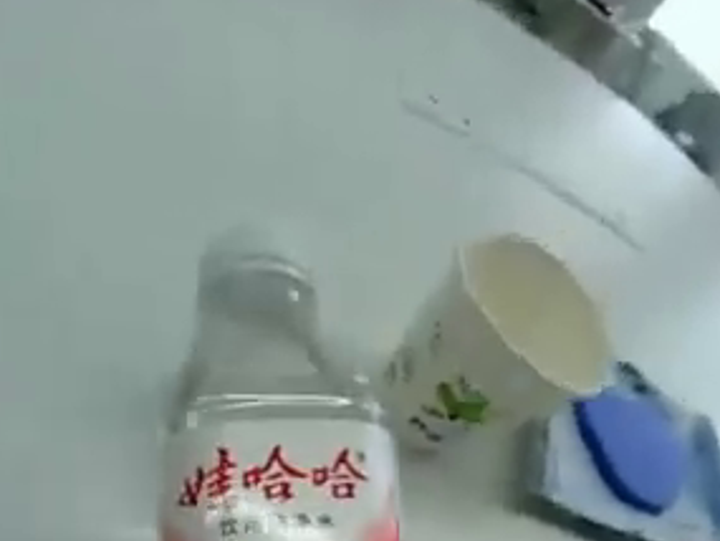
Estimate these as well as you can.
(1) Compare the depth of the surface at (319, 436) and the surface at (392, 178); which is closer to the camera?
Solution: The surface at (319, 436) is nearer the lens.
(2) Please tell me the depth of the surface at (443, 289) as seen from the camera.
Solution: I'd say 19.2 cm.
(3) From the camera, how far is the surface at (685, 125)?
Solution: The camera is 222.4 cm from the surface at (685, 125).
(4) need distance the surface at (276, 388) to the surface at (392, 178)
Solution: 25.2 cm or so.
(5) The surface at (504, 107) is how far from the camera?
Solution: Somewhere near 54.7 cm.
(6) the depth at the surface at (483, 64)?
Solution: It's about 62.0 cm away.
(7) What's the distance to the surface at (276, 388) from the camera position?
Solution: 11.4 cm or so.
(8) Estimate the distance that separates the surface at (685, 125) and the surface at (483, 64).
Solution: They're about 221.5 cm apart.
